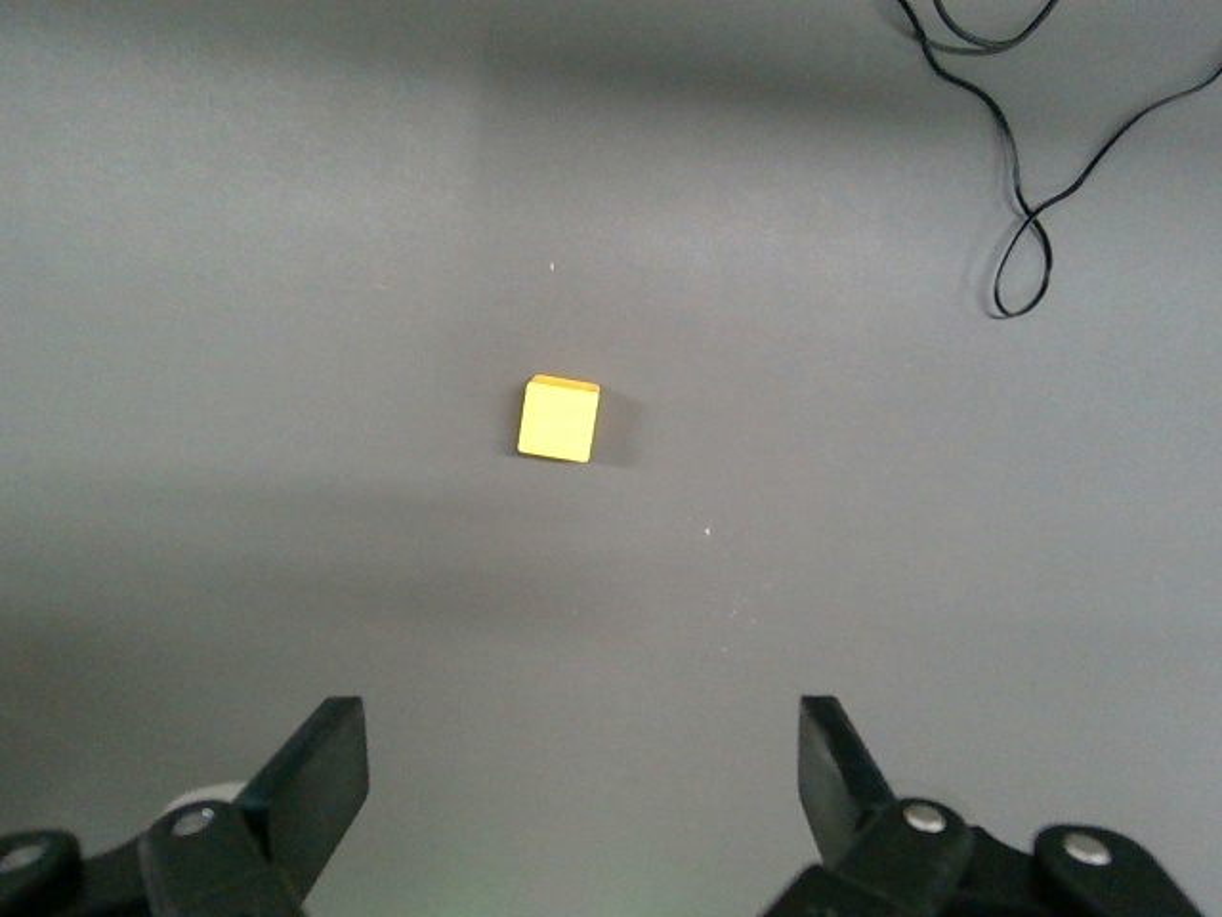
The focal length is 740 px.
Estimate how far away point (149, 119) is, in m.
0.524
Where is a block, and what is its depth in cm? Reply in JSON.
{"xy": [562, 405], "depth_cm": 51.9}
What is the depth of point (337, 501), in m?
0.584
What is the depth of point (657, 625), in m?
0.608
